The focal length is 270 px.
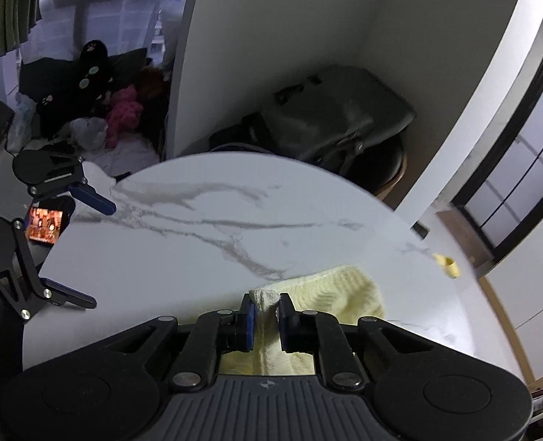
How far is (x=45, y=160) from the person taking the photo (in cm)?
19.5

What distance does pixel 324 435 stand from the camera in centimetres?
3.5

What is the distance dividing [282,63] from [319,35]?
0.166 m

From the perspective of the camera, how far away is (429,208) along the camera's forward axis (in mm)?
1993

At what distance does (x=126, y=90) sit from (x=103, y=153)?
50.0 cm

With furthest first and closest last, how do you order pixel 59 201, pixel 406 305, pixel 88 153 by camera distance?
1. pixel 88 153
2. pixel 59 201
3. pixel 406 305

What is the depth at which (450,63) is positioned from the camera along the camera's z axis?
0.551 m

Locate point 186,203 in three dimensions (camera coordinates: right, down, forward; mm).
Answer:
(-106, -22, 329)

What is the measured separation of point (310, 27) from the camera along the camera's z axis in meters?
0.715

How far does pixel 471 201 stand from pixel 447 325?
7.530 feet

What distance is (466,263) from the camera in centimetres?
163.6

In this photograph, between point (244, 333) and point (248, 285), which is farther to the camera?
point (248, 285)

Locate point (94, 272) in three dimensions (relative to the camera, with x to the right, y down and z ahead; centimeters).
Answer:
(-18.0, 5.0, 23.0)

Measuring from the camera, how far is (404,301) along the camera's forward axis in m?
0.321

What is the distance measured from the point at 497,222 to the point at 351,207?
88.19 inches

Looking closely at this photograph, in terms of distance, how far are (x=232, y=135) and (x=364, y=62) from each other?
0.548 metres

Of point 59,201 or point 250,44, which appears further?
point 250,44

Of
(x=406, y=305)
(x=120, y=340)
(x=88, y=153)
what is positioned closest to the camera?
(x=120, y=340)

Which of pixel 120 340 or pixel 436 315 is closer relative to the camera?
pixel 120 340

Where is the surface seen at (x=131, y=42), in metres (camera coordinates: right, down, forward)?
(-1.013, -1.326, 1.489)

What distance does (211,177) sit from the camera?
1.233 ft

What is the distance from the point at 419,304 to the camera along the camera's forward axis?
1.063 ft

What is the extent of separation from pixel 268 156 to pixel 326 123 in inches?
13.53
